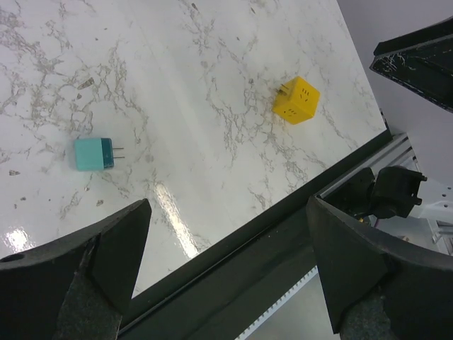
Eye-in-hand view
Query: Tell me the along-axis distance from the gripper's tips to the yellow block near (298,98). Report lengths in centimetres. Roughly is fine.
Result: 34 cm.
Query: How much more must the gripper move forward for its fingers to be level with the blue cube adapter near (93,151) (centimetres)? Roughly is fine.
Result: 17 cm.
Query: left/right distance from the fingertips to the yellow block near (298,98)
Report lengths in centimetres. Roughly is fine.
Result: Right by 12 cm.
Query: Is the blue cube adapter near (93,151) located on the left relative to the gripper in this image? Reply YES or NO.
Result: YES.
